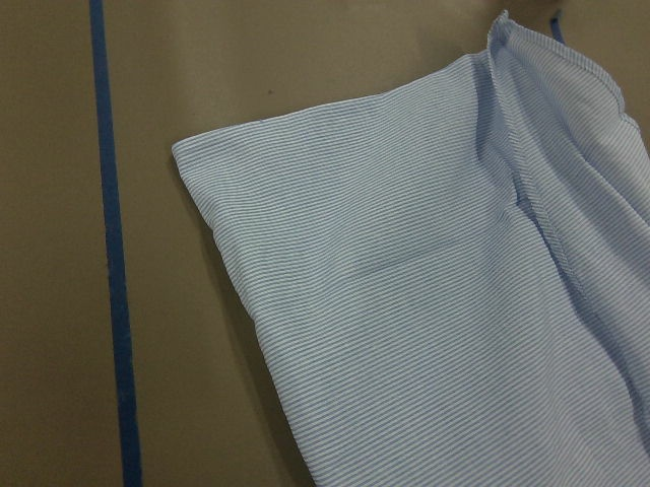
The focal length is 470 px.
Prompt: Looking at this photo, is pixel (50,320) or pixel (506,29) farther from where the picture was taken?
(1) pixel (506,29) (2) pixel (50,320)
Response: 1

Prompt: Depth check: which is nearer the camera, pixel (311,400) or pixel (560,296)?
(1) pixel (311,400) (2) pixel (560,296)
Response: 1

Prompt: What depth does the camera see pixel (150,44) at?
(1) 0.15m (2) 0.23m (3) 0.36m
Response: 3

Prompt: Of pixel (370,144) and pixel (471,365), which one is farther from the camera?
(1) pixel (471,365) (2) pixel (370,144)
Response: 2

Prompt: Distance of pixel (506,29) relative to pixel (150,44)?
(1) 0.15m (2) 0.27m
Response: 2

